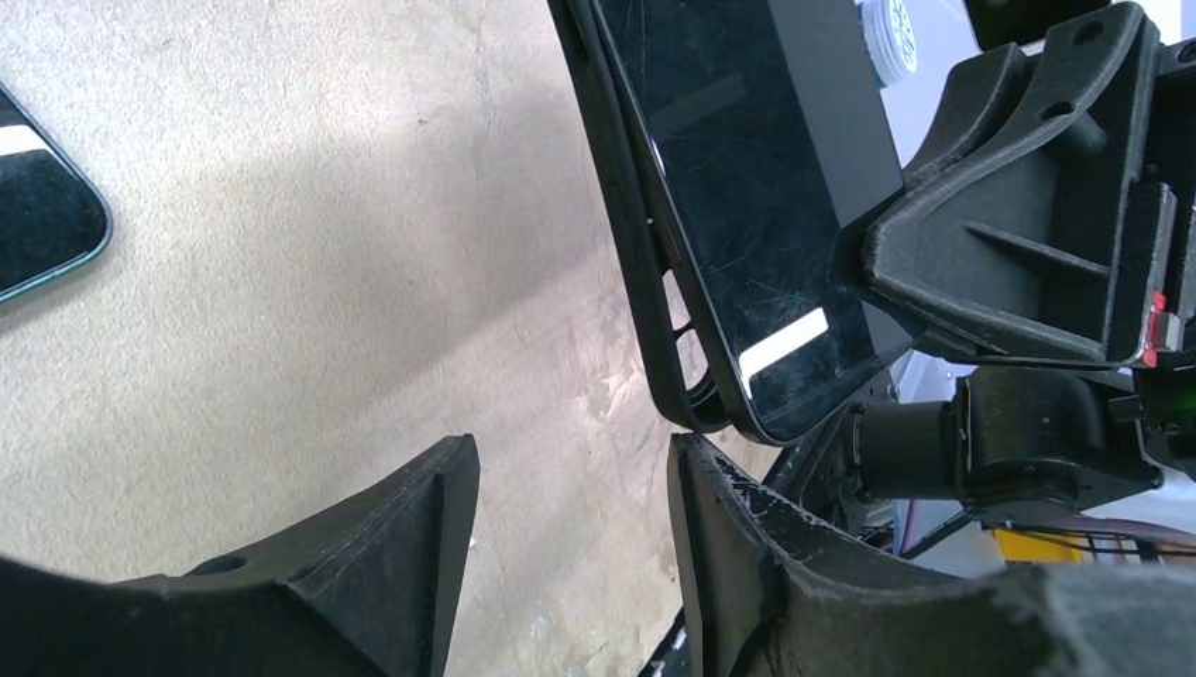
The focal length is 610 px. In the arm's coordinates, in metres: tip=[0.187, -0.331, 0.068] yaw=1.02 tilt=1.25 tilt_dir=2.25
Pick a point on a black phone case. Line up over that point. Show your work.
Black phone case: pixel (660, 318)
Going straight down, the gripper lands at: (437, 460)
Offset right in the image ≈ -0.013 m, after correcting for the viewing angle (in raw pixels, the point is right of the landing spot)
Offset up in the image ≈ 0.021 m
Image right, in the arm's axes = (cos(yaw), sin(yaw)) = (cos(1.02), sin(1.02)) = (0.523, 0.852)
Image up, in the arm's axes = (-sin(yaw), cos(yaw)) = (-0.852, 0.523)
Move = offset right · image right + offset up · image up = -0.013 · (0.523, 0.852) + 0.021 · (-0.852, 0.523) = (-0.025, 0.000) m
Target = tip + move = (0.187, -0.331) + (-0.025, 0.000) = (0.162, -0.331) m
Distance to move = √((-0.025)² + 0.000²) = 0.025 m
Lined up before moving (within 0.02 m)? 0.025 ≥ 0.02, so no
